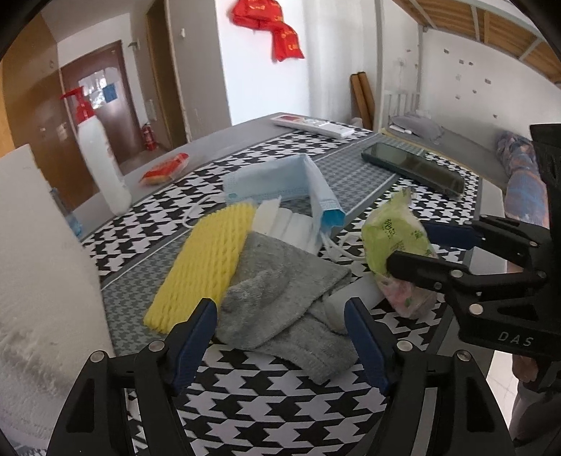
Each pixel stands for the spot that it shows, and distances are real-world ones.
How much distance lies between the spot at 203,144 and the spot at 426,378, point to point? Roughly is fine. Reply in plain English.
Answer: I get 48 centimetres.
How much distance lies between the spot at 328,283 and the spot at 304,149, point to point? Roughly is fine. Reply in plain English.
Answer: I get 27 centimetres.
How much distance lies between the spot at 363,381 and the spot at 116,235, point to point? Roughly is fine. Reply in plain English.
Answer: I get 30 centimetres.
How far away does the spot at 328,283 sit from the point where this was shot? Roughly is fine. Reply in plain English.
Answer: Around 15 centimetres.
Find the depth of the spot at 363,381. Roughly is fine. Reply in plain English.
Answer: It's 10 centimetres away.
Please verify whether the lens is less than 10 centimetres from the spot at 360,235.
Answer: no
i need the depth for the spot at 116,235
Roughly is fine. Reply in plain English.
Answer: The spot at 116,235 sits about 23 centimetres away.
